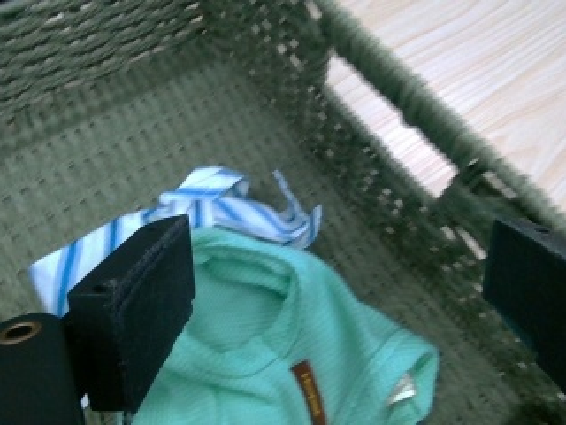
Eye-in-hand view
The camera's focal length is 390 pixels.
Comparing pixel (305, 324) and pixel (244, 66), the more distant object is pixel (244, 66).
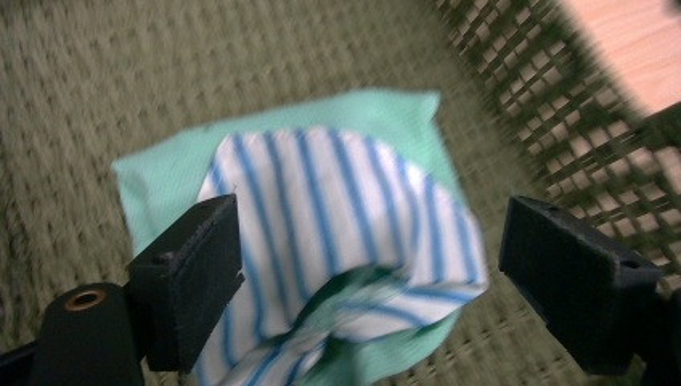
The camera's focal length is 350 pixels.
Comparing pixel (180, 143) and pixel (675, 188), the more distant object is pixel (180, 143).
